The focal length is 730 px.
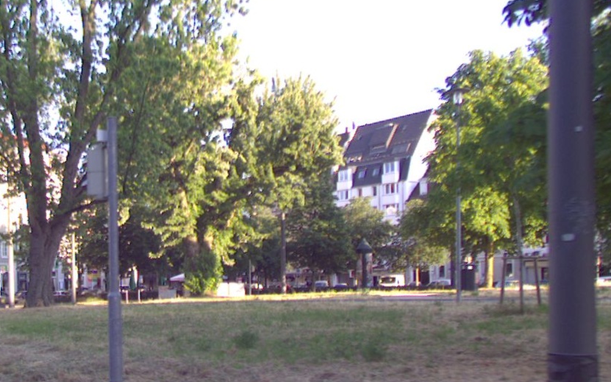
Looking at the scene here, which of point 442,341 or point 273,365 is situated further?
point 442,341

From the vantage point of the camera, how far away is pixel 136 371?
30.1 feet

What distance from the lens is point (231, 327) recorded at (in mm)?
15745

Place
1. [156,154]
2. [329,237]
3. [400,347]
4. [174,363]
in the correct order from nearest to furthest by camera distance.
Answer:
[174,363] < [400,347] < [156,154] < [329,237]

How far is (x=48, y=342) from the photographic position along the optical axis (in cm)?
1360

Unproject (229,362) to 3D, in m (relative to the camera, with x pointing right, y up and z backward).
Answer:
(-1.04, -2.29, -10.02)

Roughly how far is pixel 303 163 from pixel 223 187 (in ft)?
20.2

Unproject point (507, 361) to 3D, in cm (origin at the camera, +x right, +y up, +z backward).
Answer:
(247, -208, -974)

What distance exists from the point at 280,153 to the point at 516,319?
123 ft

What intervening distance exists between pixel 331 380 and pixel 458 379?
1.36 m

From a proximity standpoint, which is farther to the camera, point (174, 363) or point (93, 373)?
point (174, 363)

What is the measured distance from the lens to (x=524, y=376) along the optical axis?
8.54 m

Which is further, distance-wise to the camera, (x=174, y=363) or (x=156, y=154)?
(x=156, y=154)

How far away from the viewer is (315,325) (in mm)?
15241

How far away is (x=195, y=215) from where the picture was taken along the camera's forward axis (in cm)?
5141

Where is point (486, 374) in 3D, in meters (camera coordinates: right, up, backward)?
(2.00, -2.03, -8.74)

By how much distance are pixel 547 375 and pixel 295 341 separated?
412 centimetres

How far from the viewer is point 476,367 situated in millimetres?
9214

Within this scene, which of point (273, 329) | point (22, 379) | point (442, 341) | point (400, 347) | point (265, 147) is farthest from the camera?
point (265, 147)

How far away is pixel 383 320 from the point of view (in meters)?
15.7

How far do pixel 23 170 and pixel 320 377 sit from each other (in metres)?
18.9

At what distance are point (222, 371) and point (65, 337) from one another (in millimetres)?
6740

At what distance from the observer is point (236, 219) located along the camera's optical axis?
5290 cm
